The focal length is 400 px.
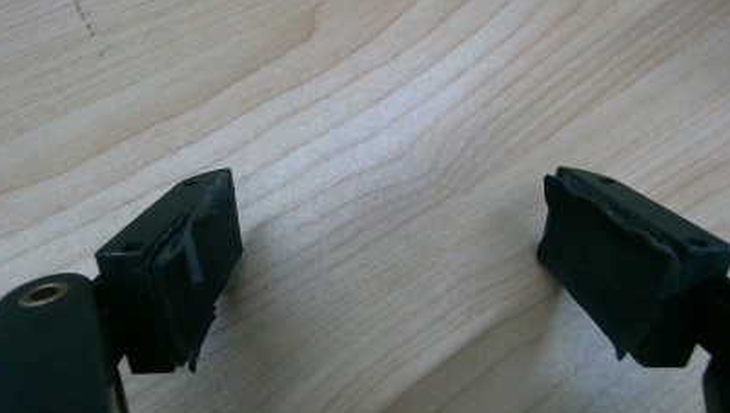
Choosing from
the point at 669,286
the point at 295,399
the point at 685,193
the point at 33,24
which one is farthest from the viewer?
the point at 33,24

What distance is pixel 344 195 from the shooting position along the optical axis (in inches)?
4.31

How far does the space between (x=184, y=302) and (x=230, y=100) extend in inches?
2.92

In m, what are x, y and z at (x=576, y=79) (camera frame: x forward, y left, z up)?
(0.126, -0.068, 0.041)

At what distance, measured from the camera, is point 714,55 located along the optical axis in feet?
0.426

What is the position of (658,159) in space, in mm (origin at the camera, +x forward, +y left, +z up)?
(114, -85, 14)

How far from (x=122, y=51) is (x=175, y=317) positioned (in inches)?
4.23

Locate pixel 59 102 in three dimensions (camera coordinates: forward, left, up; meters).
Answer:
(0.122, 0.095, 0.032)

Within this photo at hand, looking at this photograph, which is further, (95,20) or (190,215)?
(95,20)

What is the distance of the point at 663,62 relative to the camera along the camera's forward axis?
129mm

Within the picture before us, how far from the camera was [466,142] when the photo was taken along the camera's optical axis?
0.116 m

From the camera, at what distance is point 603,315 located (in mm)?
72

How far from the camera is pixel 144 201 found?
0.109 m

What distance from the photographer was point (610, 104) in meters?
0.122

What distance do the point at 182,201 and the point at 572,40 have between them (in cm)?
13.2

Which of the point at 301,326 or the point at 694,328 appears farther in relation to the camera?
the point at 301,326

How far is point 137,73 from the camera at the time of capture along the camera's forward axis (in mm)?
127

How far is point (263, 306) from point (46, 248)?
2.37 inches

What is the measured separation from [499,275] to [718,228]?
0.062 metres

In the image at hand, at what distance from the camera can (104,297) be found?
0.206 ft

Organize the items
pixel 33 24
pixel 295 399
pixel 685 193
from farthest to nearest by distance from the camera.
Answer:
pixel 33 24 > pixel 685 193 > pixel 295 399

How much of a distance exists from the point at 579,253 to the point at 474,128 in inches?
2.08
